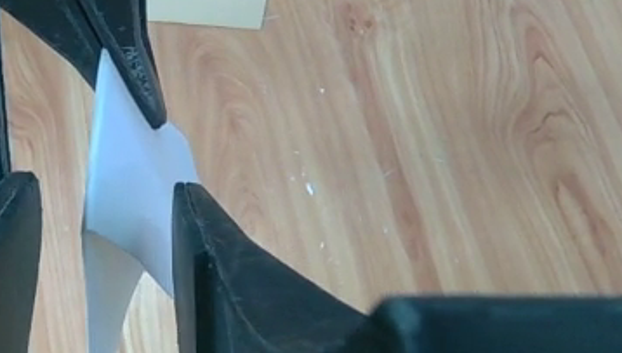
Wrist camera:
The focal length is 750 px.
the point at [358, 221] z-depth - 50 cm
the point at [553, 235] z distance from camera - 49 cm
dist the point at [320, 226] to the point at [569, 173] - 15 cm
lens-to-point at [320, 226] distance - 50 cm
